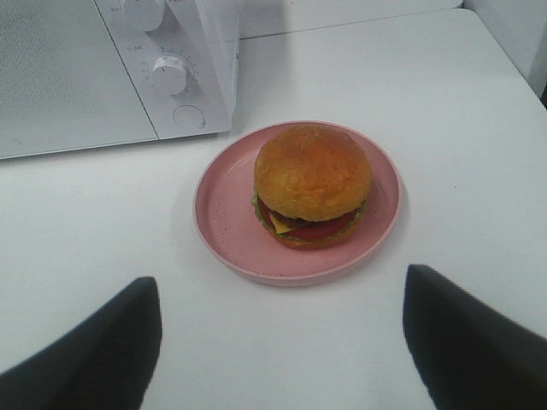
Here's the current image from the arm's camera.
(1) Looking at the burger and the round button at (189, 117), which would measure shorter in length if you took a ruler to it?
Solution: round button
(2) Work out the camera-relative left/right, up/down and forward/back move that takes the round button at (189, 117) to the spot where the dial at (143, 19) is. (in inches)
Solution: left: 0.8, up: 2.8 and back: 4.1
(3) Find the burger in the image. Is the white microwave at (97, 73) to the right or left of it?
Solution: left
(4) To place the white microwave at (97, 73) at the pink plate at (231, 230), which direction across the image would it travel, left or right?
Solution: right
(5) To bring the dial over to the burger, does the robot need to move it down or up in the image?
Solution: down
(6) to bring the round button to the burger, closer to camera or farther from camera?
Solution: closer
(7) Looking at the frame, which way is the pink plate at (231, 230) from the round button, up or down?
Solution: down
